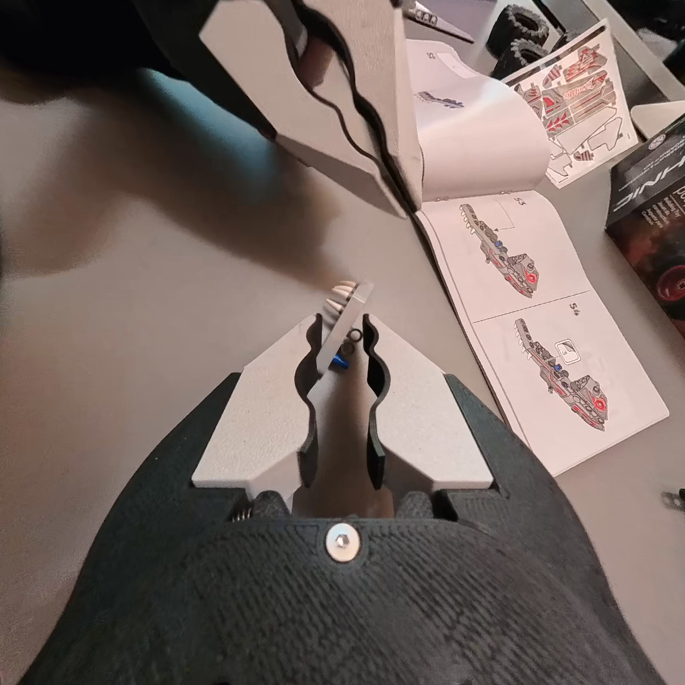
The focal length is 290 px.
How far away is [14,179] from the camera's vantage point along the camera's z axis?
15.2 centimetres

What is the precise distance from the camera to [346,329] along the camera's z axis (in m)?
0.139

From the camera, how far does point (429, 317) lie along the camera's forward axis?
18.2 cm

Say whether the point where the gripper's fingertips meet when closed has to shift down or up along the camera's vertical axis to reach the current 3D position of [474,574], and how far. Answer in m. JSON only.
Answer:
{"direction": "down", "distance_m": 0.052}

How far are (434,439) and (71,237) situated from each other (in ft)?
0.647

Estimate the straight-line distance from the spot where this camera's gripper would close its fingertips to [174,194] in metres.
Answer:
0.124

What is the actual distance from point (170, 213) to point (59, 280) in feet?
0.211

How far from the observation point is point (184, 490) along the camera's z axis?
0.061 m

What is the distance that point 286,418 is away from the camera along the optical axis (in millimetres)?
78

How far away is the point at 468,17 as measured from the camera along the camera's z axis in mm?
322

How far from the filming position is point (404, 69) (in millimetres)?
107

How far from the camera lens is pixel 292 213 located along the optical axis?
0.605ft

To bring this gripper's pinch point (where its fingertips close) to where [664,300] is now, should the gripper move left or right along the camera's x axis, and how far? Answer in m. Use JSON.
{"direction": "right", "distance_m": 0.257}

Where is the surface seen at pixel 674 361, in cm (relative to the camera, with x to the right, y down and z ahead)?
(24.9, 1.5, 21.5)

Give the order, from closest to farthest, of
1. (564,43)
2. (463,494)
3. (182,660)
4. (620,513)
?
(182,660) < (463,494) < (620,513) < (564,43)

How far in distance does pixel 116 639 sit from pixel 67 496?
112 millimetres

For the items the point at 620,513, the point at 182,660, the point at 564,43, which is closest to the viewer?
the point at 182,660

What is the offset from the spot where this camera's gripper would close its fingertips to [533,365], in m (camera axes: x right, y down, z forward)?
(0.123, 0.030, 0.033)

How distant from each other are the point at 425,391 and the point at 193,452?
0.211ft

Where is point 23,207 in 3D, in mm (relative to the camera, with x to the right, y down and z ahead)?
(-165, -69, 148)

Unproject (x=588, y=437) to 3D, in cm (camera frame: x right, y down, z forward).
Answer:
(15.2, 5.9, 17.7)

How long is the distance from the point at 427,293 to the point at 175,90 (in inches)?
8.70

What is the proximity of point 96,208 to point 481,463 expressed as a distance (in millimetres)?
215

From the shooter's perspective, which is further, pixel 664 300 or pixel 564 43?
pixel 564 43

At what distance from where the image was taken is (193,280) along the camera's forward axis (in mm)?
156

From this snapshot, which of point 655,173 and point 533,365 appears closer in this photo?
point 533,365

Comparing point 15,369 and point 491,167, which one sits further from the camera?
point 491,167
